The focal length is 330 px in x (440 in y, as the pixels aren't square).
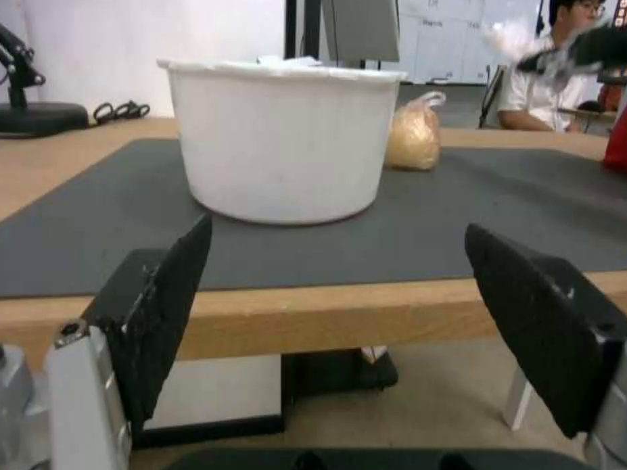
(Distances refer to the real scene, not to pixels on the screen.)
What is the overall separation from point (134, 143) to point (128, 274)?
0.50 metres

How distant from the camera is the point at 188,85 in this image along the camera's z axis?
24.6 centimetres

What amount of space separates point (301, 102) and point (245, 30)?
62.2 cm

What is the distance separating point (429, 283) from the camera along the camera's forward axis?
0.22 m

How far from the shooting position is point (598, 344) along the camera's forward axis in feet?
0.24

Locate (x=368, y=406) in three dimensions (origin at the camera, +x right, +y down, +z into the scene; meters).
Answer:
(0.203, 0.473, 1.209)

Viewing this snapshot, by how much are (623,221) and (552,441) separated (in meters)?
1.10

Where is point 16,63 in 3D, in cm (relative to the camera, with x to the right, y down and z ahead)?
(-50.8, -22.1, 55.5)

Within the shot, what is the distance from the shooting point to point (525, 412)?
1.23m

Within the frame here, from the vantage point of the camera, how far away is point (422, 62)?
291.1cm

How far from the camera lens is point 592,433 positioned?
0.08 metres

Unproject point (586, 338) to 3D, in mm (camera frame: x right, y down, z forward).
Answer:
(63, 18, 76)

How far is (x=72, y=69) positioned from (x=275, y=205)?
735mm

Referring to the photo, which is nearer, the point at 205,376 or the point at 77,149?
the point at 77,149

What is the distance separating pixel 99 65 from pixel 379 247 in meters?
0.78

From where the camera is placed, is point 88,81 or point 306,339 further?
point 88,81

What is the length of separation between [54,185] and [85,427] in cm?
37.5

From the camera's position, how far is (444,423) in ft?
3.85

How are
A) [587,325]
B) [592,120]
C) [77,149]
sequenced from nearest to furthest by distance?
1. [587,325]
2. [77,149]
3. [592,120]

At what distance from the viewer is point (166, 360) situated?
0.324 feet

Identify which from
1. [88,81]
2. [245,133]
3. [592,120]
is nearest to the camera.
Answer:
[245,133]

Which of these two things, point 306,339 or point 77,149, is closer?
point 306,339

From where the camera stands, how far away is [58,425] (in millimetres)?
61
